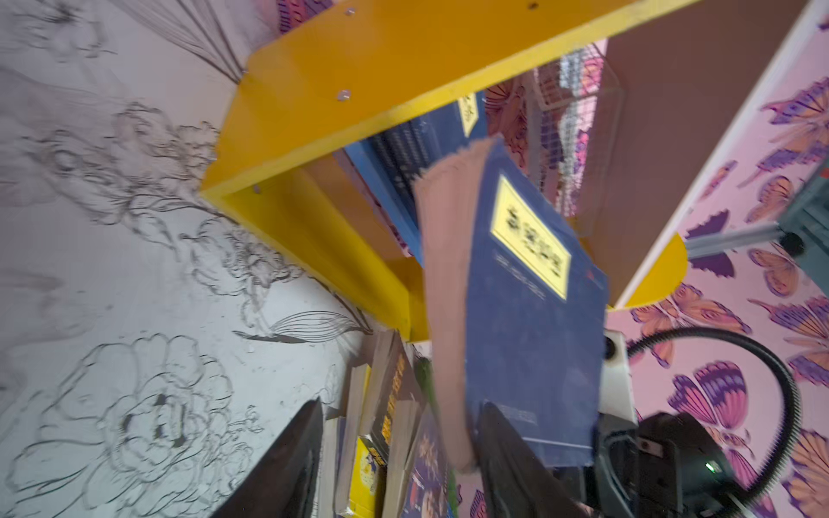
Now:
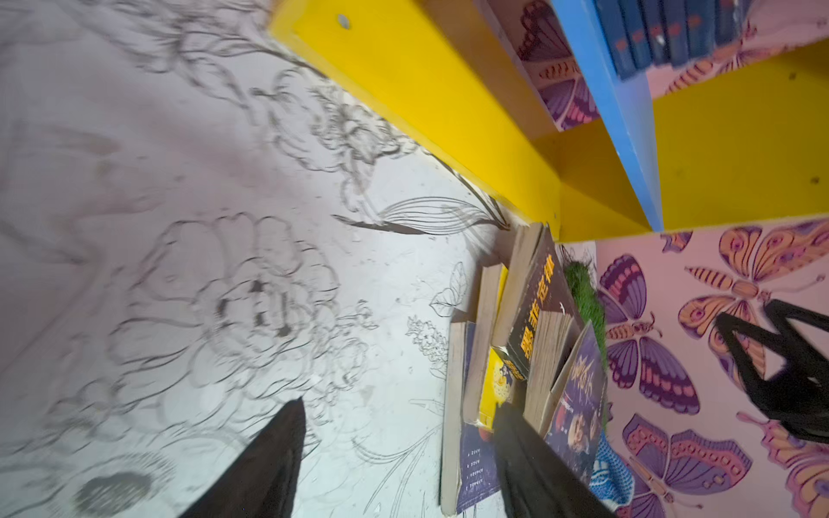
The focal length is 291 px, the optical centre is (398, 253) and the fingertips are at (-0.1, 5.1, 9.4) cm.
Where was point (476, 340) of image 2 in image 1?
[347, 433]
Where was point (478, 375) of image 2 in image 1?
[348, 465]
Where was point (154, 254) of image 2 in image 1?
[74, 376]
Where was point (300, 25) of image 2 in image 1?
[226, 193]
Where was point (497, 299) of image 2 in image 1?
[363, 394]
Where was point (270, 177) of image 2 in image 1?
[185, 302]
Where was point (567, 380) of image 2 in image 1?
[415, 457]
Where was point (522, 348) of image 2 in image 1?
[382, 435]
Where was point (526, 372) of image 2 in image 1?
[386, 457]
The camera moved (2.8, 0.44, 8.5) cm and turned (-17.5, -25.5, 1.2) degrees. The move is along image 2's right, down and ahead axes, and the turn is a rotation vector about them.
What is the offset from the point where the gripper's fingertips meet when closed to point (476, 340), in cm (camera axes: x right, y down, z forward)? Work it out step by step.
Match in image 1: (347, 433)
Lens distortion: small, but non-square pixels can throw off triangulation
Depth ≈ 27.6 cm
Right of the camera ≈ 7.5 cm
Down from the camera ≈ 7.8 cm
Offset = (right, down, depth) - fingertips = (7.5, 7.8, 27.6) - (-0.1, 5.1, 9.4) = (7.6, 2.7, 18.2) cm
Between the fingers? no
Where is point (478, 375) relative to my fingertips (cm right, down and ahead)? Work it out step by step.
Match in image 1: (348, 465)
Lens distortion: small, but non-square pixels can throw off triangulation
Depth ≈ 26.1 cm
Right of the camera ≈ 7.2 cm
Down from the camera ≈ 10.3 cm
Offset = (right, down, depth) - fingertips = (7.2, 10.3, 26.1) - (-0.1, 5.1, 9.4) = (7.3, 5.2, 16.7) cm
Between the fingers? no
